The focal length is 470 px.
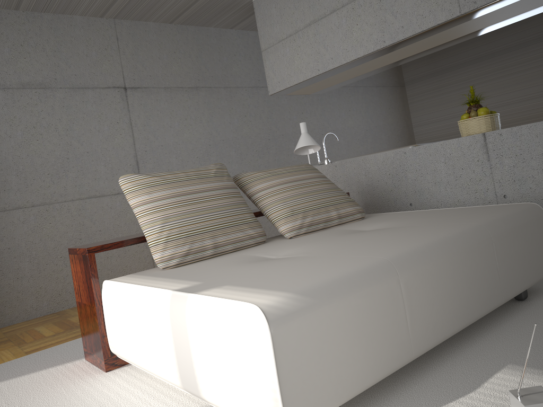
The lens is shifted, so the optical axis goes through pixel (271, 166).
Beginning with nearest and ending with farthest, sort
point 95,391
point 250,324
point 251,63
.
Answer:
point 250,324
point 95,391
point 251,63

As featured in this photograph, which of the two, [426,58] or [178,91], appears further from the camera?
[426,58]

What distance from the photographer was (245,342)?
1.54 meters

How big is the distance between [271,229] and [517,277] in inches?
168

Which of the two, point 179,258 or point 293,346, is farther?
point 179,258

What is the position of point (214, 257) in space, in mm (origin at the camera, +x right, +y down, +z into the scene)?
(-346, 554, 2844)

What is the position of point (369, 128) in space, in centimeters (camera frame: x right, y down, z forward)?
(170, -65, 811)

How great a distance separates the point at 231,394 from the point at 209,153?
4.58 m

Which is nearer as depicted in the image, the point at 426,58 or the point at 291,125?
the point at 291,125

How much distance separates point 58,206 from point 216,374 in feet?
12.3

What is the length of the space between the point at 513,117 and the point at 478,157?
438cm

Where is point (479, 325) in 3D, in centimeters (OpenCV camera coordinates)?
(107, 82, 241)

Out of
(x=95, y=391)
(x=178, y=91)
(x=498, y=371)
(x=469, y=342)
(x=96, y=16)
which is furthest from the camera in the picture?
(x=178, y=91)

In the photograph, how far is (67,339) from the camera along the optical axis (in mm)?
3574

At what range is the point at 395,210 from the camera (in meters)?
4.40

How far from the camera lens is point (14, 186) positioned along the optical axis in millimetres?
4653

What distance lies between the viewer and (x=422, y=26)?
13.0 feet

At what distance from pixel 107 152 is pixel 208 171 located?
2507 mm

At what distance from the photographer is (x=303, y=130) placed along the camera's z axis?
4.25 m

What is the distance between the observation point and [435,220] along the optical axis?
2796 mm

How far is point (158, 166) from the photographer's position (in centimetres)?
562

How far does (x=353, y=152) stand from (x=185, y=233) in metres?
5.40

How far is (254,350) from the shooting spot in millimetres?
1505
